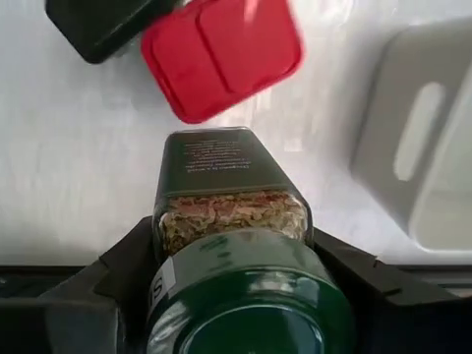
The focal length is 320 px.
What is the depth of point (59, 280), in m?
0.25
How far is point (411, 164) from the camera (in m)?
0.19
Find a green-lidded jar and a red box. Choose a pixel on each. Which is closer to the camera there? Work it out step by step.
Green-lidded jar: pixel (247, 299), depth ≈ 6.0 cm
Red box: pixel (223, 48), depth ≈ 13.1 cm
Depths: 6.0 < 13.1
Answer: green-lidded jar
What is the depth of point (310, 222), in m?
0.09
